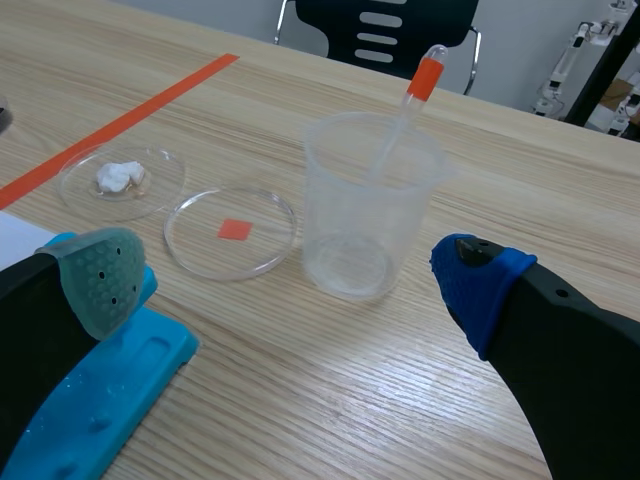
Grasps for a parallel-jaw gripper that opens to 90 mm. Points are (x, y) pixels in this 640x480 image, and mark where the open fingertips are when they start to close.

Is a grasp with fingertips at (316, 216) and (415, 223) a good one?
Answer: No

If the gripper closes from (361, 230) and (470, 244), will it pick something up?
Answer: No

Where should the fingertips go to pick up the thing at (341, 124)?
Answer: [[287, 170], [456, 181]]

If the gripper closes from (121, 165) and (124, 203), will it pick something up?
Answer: Yes

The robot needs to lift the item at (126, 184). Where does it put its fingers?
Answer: [[96, 212], [148, 157]]

